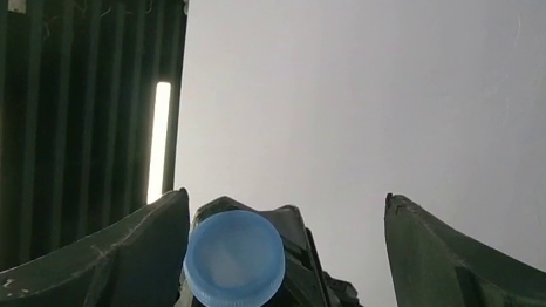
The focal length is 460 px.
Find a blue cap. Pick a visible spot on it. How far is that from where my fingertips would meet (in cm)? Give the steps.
Where the fingertips would meet: pixel (283, 201), depth ≈ 14.9 cm
Blue cap: pixel (234, 263), depth ≈ 14.9 cm
Ahead = object depth − fingertip depth = 14.9 − 14.9 = 0.0 cm
Right of the fingertips ≈ -1.6 cm
Down from the fingertips ≈ 2.0 cm
Straight-line distance = √(ahead² + right² + down²) = √(0.0² + (-1.6)² + 2.0²) = 2.6 cm
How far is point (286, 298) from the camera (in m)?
0.21
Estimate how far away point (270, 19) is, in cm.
89.1
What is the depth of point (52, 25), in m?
1.80
